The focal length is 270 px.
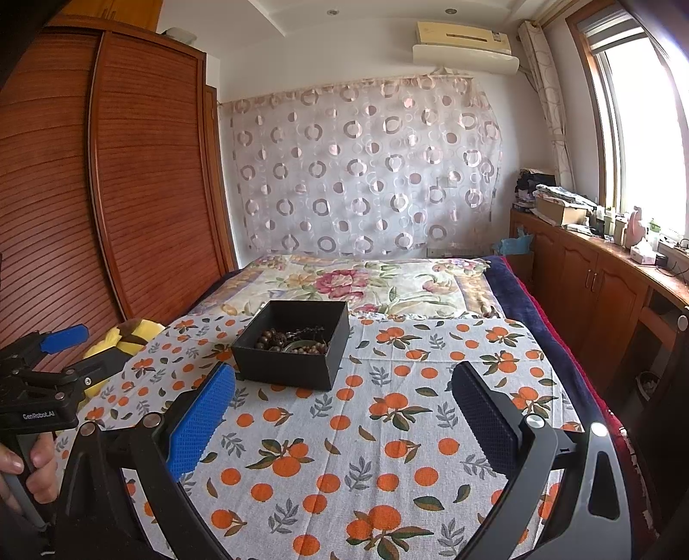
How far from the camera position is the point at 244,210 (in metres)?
2.23

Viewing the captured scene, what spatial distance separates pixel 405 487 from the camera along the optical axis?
7.05 inches

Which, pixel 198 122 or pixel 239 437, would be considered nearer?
pixel 239 437

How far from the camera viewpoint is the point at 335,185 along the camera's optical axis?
2039 mm

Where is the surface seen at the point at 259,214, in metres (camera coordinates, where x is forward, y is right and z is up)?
(2.230, -0.752, 0.685)

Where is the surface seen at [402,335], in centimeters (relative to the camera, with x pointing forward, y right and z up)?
(39.2, 8.9, -6.8)

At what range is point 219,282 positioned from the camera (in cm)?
133.0

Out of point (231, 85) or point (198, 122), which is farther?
point (231, 85)

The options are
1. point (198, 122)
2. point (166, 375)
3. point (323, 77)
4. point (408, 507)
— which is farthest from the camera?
point (323, 77)

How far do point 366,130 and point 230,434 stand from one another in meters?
2.13

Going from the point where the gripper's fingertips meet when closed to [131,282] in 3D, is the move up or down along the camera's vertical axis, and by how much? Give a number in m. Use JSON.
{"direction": "up", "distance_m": 0.069}

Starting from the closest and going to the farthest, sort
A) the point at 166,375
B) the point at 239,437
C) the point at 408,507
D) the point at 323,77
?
1. the point at 408,507
2. the point at 239,437
3. the point at 166,375
4. the point at 323,77

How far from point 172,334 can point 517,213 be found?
7.430 ft

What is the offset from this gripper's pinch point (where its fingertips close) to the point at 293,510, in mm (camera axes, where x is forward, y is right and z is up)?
(35, -43, -150)

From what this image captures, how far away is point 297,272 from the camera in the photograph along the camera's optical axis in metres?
1.41

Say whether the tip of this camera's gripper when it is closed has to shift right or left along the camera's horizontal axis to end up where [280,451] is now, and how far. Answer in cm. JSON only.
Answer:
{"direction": "left", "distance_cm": 6.3}

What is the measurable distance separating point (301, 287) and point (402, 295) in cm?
47.9

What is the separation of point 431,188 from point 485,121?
76.6cm

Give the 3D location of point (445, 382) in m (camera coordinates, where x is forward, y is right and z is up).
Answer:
(0.292, 0.123, -0.111)

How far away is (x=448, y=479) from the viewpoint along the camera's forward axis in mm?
177

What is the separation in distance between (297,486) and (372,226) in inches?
82.26

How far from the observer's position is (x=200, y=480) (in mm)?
184

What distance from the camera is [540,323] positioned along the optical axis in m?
0.77

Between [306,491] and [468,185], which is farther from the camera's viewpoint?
[468,185]

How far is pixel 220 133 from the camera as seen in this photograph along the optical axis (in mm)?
1939

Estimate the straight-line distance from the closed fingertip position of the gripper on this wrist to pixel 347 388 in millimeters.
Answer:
193

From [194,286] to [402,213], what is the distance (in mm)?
1614
